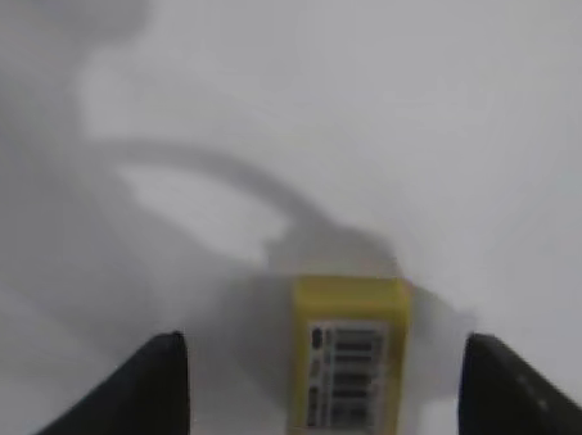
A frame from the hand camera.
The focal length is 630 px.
Before approaching the small yellow eraser at (347, 367), how far must I move horizontally and vertically to be lined up?
Answer: 4 mm right, 6 mm up
